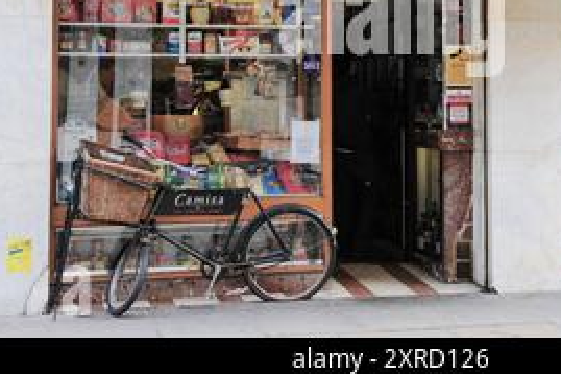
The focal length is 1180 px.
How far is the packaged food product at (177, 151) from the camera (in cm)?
903.9
